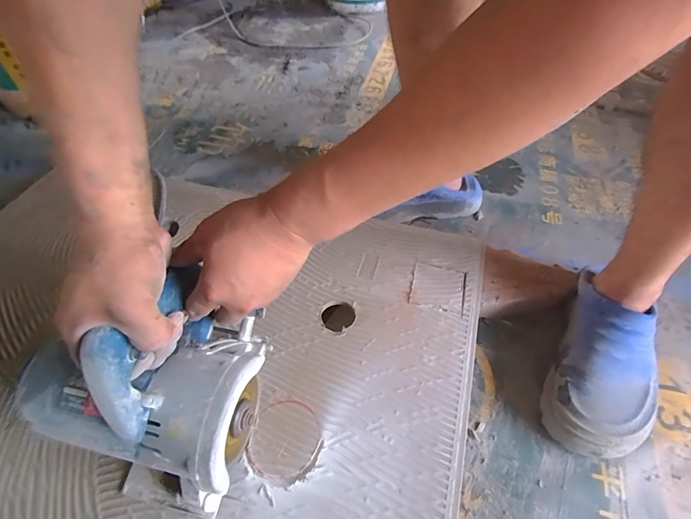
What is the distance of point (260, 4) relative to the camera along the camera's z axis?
54.79 inches

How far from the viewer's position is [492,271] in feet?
1.743

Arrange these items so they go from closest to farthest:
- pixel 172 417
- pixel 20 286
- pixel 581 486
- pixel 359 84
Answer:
pixel 172 417 < pixel 581 486 < pixel 20 286 < pixel 359 84

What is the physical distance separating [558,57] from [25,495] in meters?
0.532

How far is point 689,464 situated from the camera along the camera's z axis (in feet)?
1.349

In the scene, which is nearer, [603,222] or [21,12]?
[21,12]

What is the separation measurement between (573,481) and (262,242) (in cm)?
42.0

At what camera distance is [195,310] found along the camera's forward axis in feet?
1.061

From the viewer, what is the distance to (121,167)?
26.5cm

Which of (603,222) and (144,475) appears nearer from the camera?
(144,475)

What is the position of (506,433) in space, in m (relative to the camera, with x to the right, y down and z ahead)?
(0.191, 0.206, 0.437)

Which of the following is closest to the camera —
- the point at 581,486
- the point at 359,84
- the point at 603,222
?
the point at 581,486

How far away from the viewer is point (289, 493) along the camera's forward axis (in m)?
0.354

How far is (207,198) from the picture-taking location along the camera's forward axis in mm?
630

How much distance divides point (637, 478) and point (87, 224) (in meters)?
0.581

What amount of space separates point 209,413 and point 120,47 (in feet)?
0.890

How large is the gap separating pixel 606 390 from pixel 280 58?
1101 millimetres

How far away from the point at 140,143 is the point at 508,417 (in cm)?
47.1

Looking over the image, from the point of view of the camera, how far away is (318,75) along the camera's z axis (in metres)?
1.044

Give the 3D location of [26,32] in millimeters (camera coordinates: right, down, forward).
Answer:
(-187, -133, 232)

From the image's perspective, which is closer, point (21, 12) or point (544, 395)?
point (21, 12)

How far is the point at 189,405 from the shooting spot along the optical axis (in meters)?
0.306

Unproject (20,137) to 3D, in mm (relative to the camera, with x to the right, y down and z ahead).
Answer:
(-719, -269, 863)
